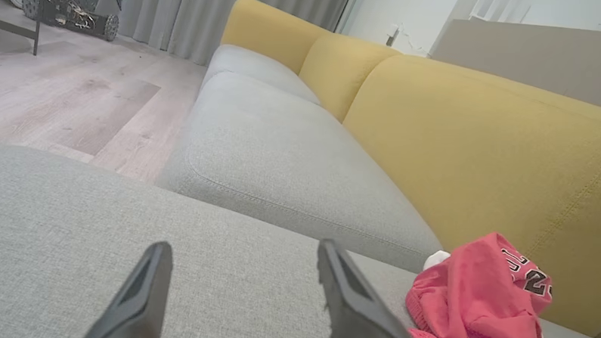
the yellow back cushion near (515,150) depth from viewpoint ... 0.78 metres
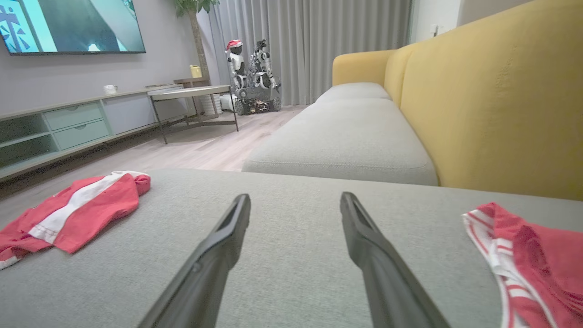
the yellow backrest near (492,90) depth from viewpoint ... 0.41 metres
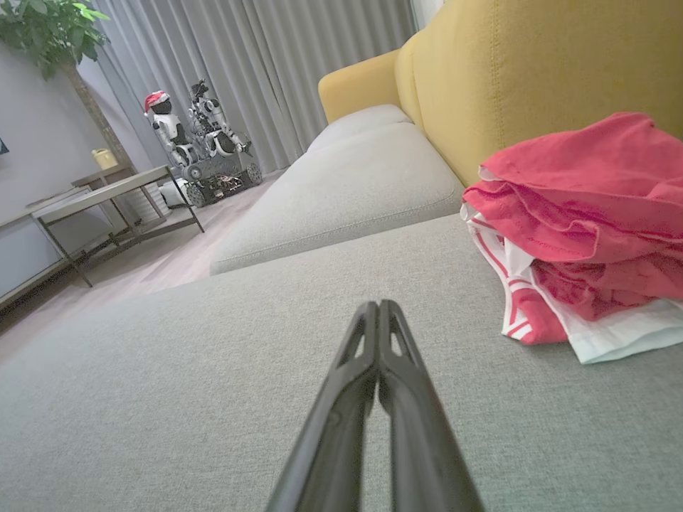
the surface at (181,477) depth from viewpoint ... 0.22 metres
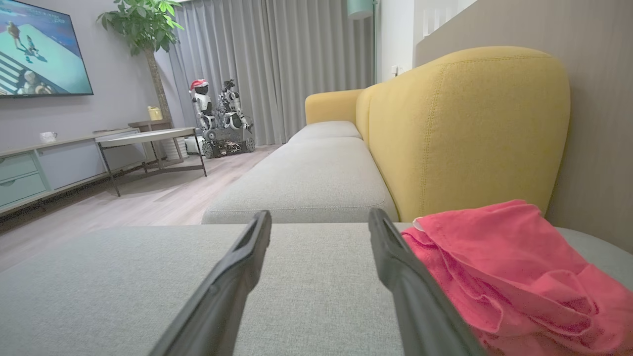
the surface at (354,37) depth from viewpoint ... 3.27 metres
